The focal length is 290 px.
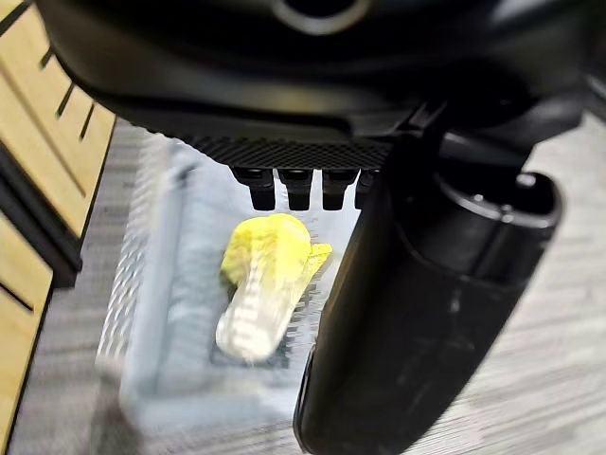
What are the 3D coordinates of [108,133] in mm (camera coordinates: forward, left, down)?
(897, 649, -329)

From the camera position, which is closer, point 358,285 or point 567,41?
point 567,41

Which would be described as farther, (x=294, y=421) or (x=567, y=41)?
(x=294, y=421)

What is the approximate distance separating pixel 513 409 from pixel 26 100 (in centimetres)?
124.2

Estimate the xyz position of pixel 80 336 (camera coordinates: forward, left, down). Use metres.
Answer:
(0.623, 0.510, 0.208)

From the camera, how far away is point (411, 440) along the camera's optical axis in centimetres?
8.2

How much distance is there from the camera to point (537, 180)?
5.2 cm

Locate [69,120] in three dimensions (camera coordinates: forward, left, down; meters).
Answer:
(0.670, 0.577, -0.276)

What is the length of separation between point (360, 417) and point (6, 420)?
64.3 cm

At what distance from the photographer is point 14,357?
464 mm

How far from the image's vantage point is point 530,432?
693 millimetres

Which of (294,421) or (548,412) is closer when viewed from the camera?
(294,421)

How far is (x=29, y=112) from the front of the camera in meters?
0.529

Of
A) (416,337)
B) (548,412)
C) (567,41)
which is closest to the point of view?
(567,41)

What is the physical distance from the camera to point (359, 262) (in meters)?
0.065

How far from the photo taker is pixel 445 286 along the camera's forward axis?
2.11 inches

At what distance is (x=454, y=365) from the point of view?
0.064m

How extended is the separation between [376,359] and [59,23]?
3.27 inches

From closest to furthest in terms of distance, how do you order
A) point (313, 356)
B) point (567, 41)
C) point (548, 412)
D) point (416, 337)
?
point (567, 41) < point (416, 337) < point (313, 356) < point (548, 412)

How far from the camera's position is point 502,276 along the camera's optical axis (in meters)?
0.051

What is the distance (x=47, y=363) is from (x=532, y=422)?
1099mm

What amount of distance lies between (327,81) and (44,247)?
737mm

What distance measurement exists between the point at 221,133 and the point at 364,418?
82 millimetres
